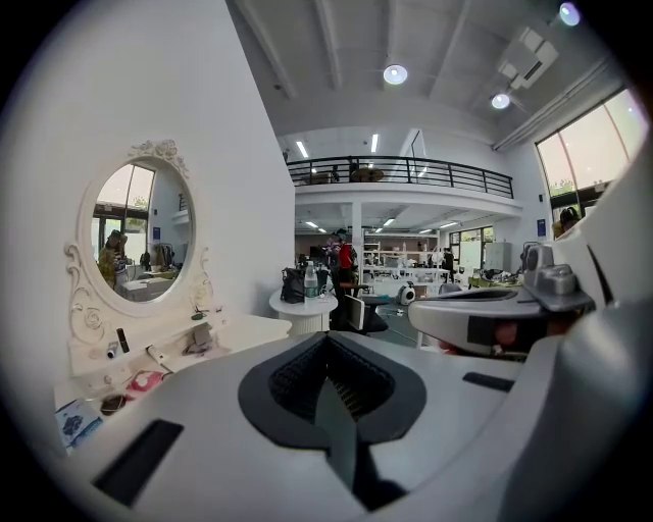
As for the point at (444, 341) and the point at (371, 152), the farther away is the point at (371, 152).
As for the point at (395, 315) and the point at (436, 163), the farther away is the point at (436, 163).
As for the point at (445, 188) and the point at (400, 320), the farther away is the point at (445, 188).
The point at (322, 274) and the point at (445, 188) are 3.91 metres apart.
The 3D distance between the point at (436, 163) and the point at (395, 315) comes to 4.07 metres.
